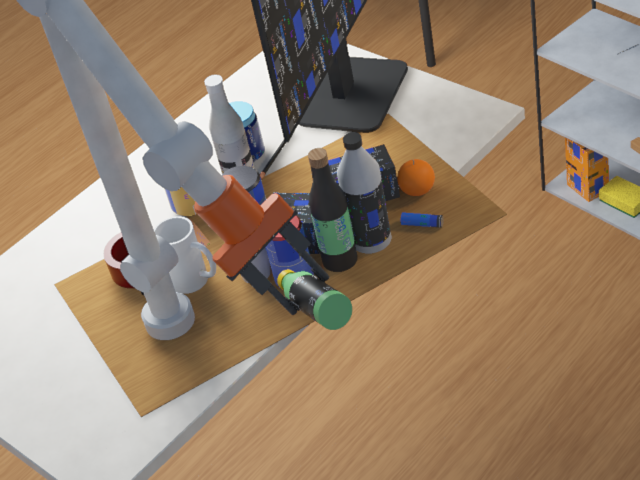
Need depth of the surface at (294, 95) from the camera. Answer in feet.
around 7.1 ft
Please estimate how far the bottle near (364, 196) lies from the surface at (146, 111). Answer in feet.
around 1.7 ft
If I'm looking through this camera, how far away is the surface at (157, 24) (feet)?
around 14.2 ft
How far is the battery near (422, 220) from where the picture was taken (feet)?
around 7.0 ft
How far is the battery near (422, 220) from the monitor near (315, 51) (feet)?
around 1.2 ft
What distance is the surface at (382, 90) from the camera at (feet)?
around 8.0 ft
What is the depth value of the bottle near (364, 196) (feet)?
around 6.7 ft
